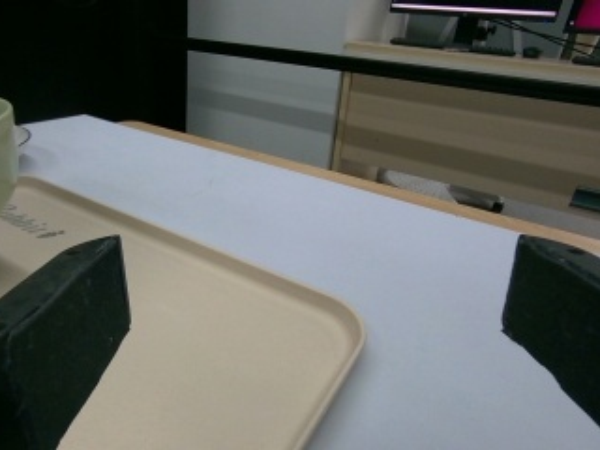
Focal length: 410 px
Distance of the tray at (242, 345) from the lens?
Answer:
Around 224mm.
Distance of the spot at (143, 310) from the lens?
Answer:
Around 241mm.
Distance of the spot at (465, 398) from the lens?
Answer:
Around 211mm.
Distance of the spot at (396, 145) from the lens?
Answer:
Around 1431mm.
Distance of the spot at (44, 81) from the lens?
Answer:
Around 982mm.
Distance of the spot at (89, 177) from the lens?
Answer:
Around 424mm.
